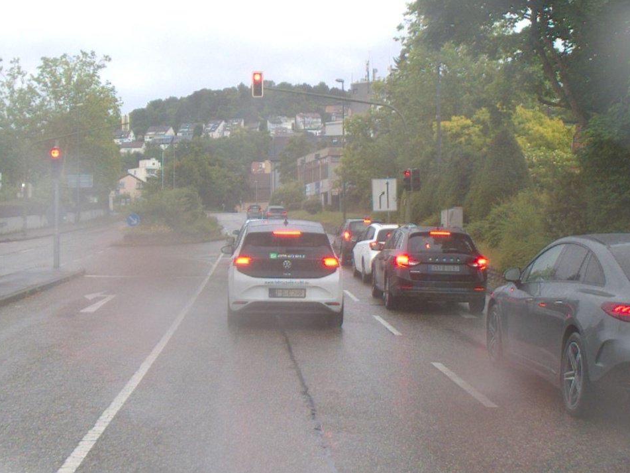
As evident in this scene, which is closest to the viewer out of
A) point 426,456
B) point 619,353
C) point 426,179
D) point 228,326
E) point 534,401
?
point 426,456

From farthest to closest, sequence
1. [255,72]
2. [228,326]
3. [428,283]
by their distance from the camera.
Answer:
[255,72] > [428,283] > [228,326]

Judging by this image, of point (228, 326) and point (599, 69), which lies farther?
point (599, 69)

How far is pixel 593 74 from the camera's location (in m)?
23.3

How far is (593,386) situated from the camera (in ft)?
29.0

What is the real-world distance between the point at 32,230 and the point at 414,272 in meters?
58.9

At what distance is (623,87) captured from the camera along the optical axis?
23053 millimetres

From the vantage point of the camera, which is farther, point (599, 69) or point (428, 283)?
point (599, 69)

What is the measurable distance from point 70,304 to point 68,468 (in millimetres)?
13218

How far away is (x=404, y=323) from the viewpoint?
1707 cm

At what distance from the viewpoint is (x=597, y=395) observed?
8633 mm

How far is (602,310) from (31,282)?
1662 cm

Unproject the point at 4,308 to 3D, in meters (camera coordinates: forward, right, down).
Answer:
(18.47, -5.41, 1.19)

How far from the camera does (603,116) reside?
82.1 feet

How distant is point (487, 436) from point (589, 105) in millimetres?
18157

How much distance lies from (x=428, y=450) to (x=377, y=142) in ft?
182

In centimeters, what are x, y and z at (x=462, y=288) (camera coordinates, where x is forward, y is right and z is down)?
(1877, 258, 86)

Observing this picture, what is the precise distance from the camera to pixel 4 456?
23.3 ft

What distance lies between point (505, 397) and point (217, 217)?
53988 millimetres

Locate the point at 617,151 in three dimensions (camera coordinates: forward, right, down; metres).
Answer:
(21.96, 6.14, -1.65)

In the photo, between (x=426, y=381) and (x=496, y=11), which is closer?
(x=426, y=381)

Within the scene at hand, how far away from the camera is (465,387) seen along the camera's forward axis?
1046 cm

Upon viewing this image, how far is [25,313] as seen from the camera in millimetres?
17738
